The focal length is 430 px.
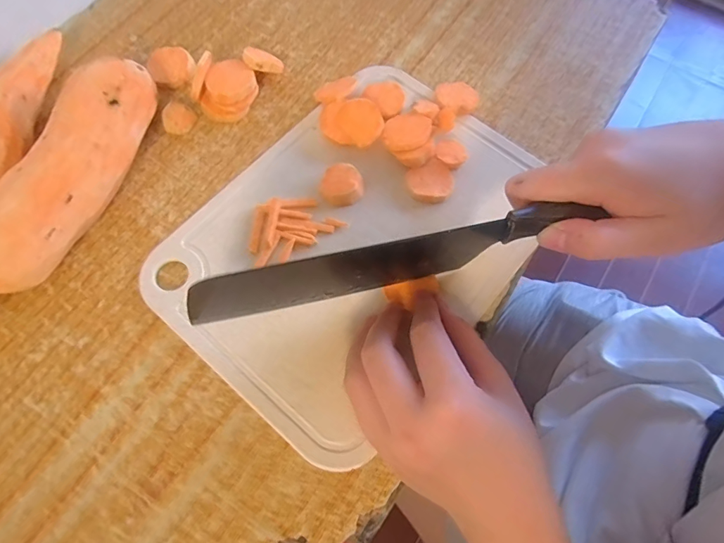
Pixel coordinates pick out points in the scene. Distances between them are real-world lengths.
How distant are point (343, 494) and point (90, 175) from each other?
22.4cm

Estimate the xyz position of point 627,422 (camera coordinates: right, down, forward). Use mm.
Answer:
(214, 121, 342)

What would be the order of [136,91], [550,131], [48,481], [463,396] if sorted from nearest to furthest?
[463,396] < [48,481] < [136,91] < [550,131]

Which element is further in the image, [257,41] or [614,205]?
[257,41]

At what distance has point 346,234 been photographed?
0.269m

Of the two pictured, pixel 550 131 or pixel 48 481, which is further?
pixel 550 131

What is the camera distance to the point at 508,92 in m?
0.315

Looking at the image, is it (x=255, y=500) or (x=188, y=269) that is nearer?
(x=255, y=500)

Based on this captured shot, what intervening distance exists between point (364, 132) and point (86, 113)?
16.4 centimetres

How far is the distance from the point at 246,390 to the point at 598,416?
29.4 cm

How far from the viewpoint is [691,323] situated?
368mm

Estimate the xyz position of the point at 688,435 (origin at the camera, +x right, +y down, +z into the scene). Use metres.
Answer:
(0.241, 0.121, 0.314)

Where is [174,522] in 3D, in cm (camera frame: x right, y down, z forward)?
(-9.3, 12.5, 21.2)

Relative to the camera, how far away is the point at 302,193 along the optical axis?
10.83 inches

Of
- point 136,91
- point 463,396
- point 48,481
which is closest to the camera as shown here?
point 463,396

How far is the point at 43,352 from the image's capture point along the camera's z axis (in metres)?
0.237

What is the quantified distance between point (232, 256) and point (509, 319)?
30.5 cm

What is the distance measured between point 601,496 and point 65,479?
1.165ft

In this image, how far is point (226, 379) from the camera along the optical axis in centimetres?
23.6

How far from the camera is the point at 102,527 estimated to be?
8.20 inches

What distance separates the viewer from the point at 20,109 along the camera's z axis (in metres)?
0.261

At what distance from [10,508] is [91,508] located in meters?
0.038

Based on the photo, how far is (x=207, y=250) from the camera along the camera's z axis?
0.260 metres
